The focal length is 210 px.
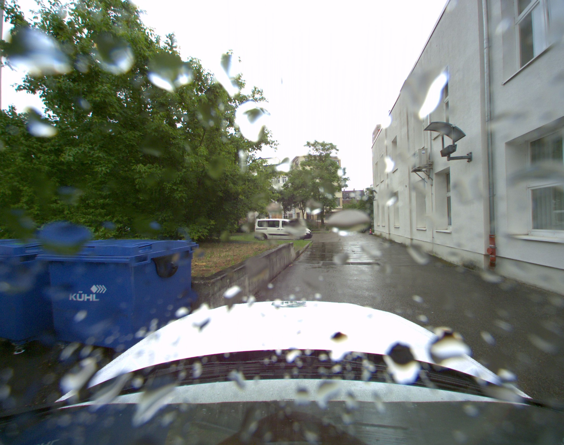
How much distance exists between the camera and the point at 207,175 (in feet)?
22.6

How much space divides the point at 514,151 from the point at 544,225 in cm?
186

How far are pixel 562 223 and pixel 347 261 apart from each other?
528 centimetres

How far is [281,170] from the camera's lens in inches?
290

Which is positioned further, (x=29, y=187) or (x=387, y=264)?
(x=387, y=264)

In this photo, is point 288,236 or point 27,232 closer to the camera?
point 27,232

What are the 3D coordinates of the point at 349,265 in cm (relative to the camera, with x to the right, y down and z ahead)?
(224, 153, 739)

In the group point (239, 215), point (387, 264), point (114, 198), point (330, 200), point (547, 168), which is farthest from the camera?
point (330, 200)

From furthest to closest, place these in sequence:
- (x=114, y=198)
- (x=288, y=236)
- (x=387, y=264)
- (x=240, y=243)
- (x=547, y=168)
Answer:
(x=288, y=236), (x=240, y=243), (x=387, y=264), (x=114, y=198), (x=547, y=168)

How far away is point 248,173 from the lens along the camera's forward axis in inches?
354

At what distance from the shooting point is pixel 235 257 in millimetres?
4782

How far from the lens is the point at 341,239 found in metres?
17.6

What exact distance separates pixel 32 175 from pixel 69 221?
1297 millimetres

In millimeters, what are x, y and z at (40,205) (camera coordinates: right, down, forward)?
(-6259, -408, 5372)

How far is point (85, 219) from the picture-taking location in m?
5.03

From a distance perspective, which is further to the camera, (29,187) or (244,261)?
(29,187)

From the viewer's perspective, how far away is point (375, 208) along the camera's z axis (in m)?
20.8

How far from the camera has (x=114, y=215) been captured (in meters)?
5.86

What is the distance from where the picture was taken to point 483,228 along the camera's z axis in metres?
5.84

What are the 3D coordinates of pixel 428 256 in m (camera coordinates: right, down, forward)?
(5.71, 1.40, 8.44)

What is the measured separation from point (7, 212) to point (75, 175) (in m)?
2.12

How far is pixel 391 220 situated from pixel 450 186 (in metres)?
7.97

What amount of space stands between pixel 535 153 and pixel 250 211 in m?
9.85
